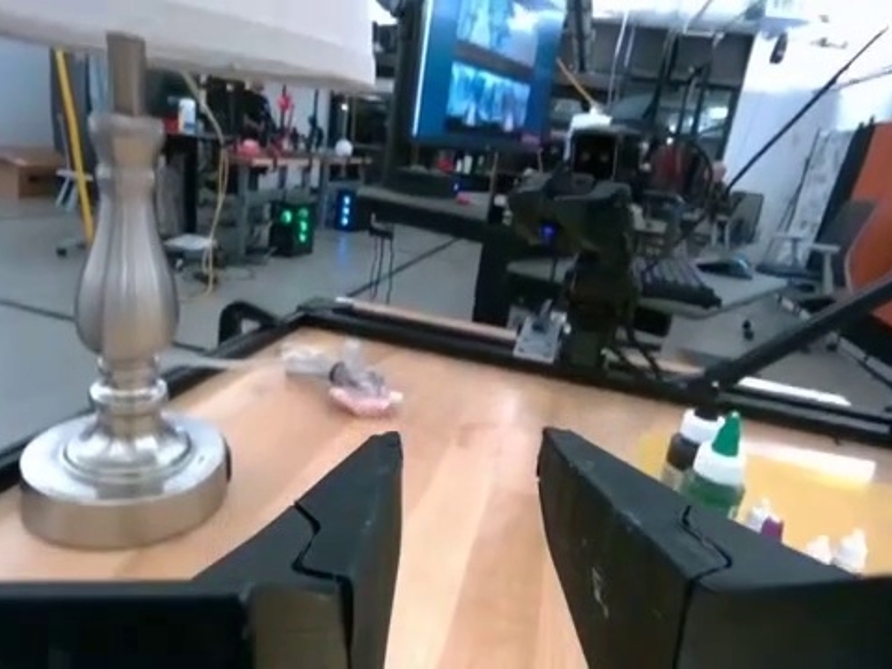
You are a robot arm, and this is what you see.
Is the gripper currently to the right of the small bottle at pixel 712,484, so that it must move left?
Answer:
no
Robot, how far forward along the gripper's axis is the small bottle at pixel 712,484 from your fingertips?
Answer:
0.207m
